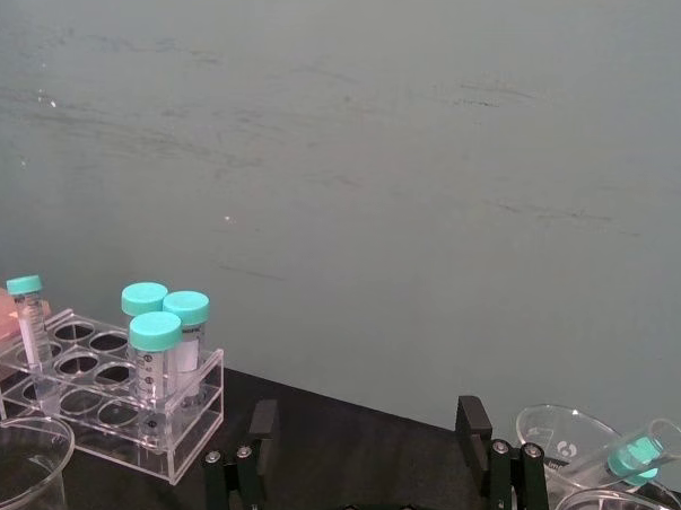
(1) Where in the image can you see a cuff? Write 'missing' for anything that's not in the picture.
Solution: missing
